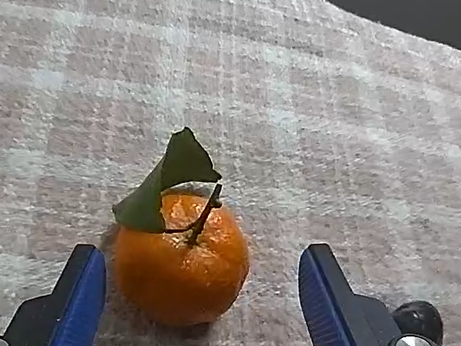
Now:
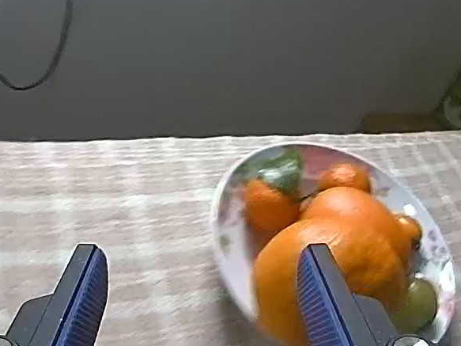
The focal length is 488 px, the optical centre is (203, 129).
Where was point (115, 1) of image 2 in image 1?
out of view
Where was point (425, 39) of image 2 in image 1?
out of view
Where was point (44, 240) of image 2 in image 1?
[425, 129]
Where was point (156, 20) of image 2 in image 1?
out of view
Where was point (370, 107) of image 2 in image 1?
out of view
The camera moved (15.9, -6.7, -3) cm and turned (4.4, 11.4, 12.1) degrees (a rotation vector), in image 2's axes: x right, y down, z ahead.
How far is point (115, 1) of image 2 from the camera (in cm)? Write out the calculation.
In image 1: out of view, so can't triangulate
Depth ≈ 57.8 cm
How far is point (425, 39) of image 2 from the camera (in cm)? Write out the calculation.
In image 1: out of view, so can't triangulate
Depth ≈ 82.2 cm
